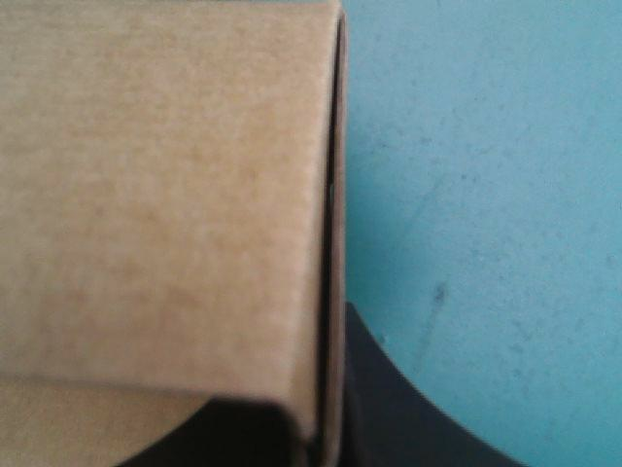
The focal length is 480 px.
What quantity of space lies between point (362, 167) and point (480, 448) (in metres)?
0.185

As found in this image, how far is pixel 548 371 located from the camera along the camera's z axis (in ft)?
0.776

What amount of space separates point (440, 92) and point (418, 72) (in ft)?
0.049

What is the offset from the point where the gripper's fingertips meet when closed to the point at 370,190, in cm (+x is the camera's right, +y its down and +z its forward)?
(2.9, -4.3, 11.9)

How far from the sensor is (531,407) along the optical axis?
23.8 cm

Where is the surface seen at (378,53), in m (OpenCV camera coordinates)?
(0.034, -0.078, 0.238)

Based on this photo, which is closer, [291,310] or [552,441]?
[291,310]

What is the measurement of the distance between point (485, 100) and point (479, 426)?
0.161 meters

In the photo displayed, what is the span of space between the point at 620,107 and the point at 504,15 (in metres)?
0.070

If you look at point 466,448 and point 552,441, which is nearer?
point 466,448

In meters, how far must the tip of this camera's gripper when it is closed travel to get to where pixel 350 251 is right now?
0.123

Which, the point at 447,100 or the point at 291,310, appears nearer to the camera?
the point at 291,310

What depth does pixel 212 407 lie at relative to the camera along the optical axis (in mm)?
75

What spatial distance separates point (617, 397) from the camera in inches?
9.22

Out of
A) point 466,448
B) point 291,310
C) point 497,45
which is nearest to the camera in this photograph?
point 466,448

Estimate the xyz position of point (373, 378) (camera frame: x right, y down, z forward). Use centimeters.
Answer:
(1.1, 2.9, 8.4)

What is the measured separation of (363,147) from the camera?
0.241 metres

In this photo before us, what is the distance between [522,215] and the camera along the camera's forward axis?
235 millimetres

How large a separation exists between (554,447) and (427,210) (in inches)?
5.18

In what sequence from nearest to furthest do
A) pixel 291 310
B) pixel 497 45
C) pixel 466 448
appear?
1. pixel 466 448
2. pixel 291 310
3. pixel 497 45

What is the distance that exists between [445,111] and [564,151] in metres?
0.059

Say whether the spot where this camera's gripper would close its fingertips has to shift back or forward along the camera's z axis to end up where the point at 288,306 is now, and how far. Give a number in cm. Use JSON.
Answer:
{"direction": "back", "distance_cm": 3.6}

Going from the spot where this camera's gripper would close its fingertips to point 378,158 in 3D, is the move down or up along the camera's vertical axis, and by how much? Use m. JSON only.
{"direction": "up", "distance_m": 0.059}

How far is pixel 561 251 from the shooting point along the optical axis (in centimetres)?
23.4

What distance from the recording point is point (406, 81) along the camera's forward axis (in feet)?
0.779

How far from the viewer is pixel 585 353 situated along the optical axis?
235 mm

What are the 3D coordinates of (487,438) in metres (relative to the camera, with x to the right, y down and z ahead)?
(0.088, 0.113, 0.241)
